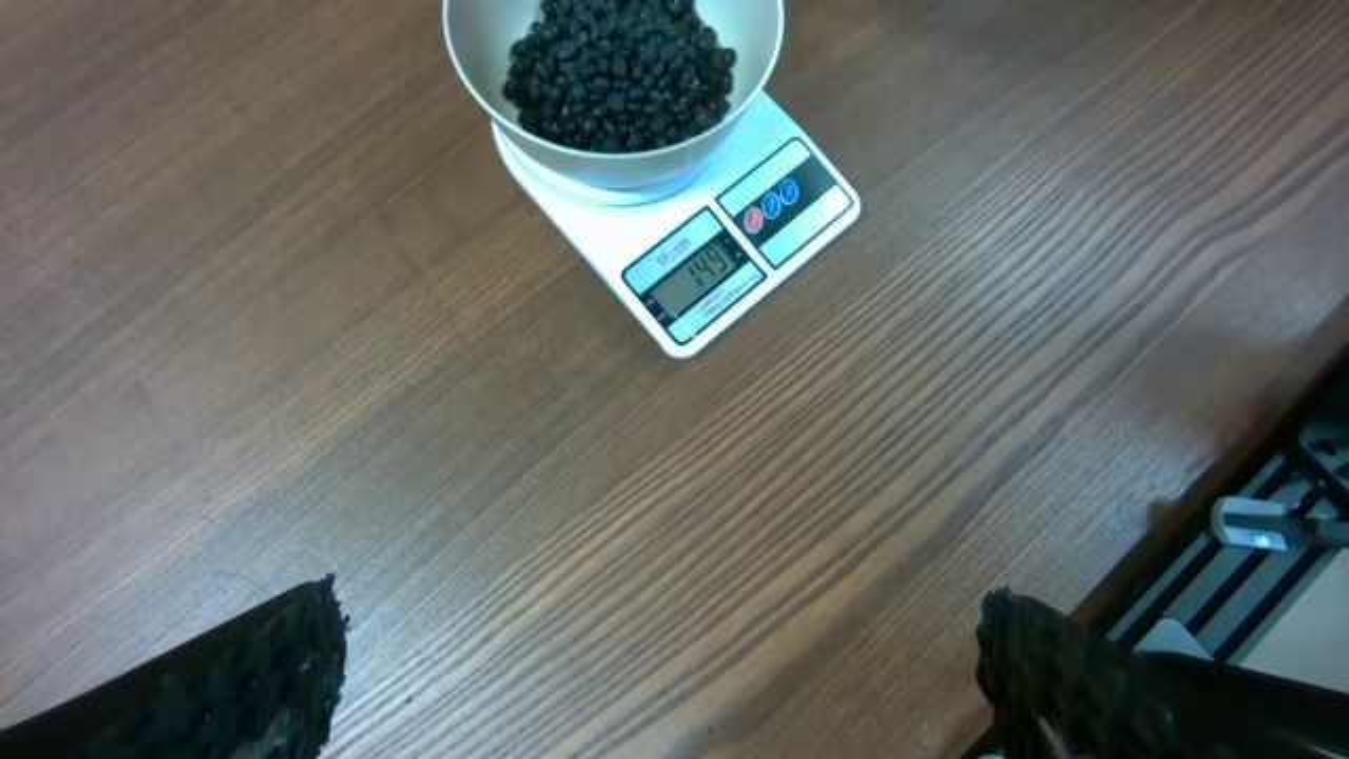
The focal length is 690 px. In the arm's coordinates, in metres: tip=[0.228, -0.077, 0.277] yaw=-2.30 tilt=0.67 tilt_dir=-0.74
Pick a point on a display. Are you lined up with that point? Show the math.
Display: pixel (709, 264)
Going straight down, the gripper lands at: (667, 554)
Gap right in the picture ≈ 0.021 m
Gap up in the picture ≈ 0.164 m
Picture right, in the arm's axes = (cos(yaw), sin(yaw)) = (cos(-2.30), sin(-2.30)) = (-0.666, -0.746)
Picture up, in the arm's axes = (-sin(yaw), cos(yaw)) = (0.746, -0.666)
Move = gap right · picture right + gap up · picture up = 0.021 · (-0.666, -0.746) + 0.164 · (0.746, -0.666) = (0.108, -0.125) m
Goal = tip + move = (0.228, -0.077) + (0.108, -0.125) = (0.336, -0.202) m
Length of the move = √(0.108² + (-0.125)²) = 0.165 m
Lined up (within 0.02 m)? 0.165 ≥ 0.02, so no
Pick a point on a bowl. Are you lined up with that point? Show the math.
Bowl: pixel (755, 30)
Going straight down, the gripper lands at: (667, 554)
Gap right in the picture ≈ 0.043 m
Gap up in the picture ≈ 0.276 m
Picture right, in the arm's axes = (cos(yaw), sin(yaw)) = (cos(-2.30), sin(-2.30)) = (-0.666, -0.746)
Picture up, in the arm's axes = (-sin(yaw), cos(yaw)) = (0.746, -0.666)
Move = gap right · picture right + gap up · picture up = 0.043 · (-0.666, -0.746) + 0.276 · (0.746, -0.666) = (0.177, -0.216) m
Goal = tip + move = (0.228, -0.077) + (0.177, -0.216) = (0.405, -0.293) m
Length of the move = √(0.177² + (-0.216)²) = 0.279 m
Lined up (within 0.02 m)? 0.279 ≥ 0.02, so no
